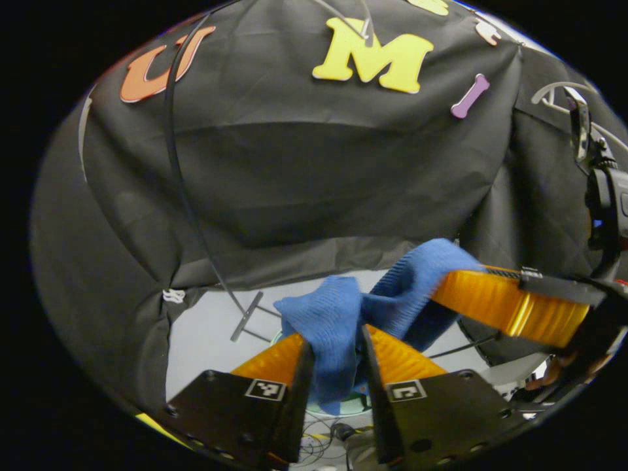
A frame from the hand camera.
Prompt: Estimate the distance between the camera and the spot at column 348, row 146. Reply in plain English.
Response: The depth of the spot at column 348, row 146 is 538mm.

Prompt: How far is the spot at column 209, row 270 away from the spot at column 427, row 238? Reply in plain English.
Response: Measured point to point, the spot at column 209, row 270 and the spot at column 427, row 238 are 987mm apart.

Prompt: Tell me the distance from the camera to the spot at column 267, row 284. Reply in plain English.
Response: The image puts the spot at column 267, row 284 at a depth of 934mm.

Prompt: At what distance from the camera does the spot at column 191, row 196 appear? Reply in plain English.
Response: In this image, the depth of the spot at column 191, row 196 is roughly 560mm.

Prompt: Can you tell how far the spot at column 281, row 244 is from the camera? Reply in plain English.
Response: The spot at column 281, row 244 lies at roughly 777mm from the camera.

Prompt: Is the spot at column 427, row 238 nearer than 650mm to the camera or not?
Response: No.

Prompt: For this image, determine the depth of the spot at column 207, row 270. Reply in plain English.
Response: From where the picture was taken, the spot at column 207, row 270 is about 843mm away.

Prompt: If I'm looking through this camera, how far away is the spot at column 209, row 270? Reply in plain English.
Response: From where the picture was taken, the spot at column 209, row 270 is about 846mm away.

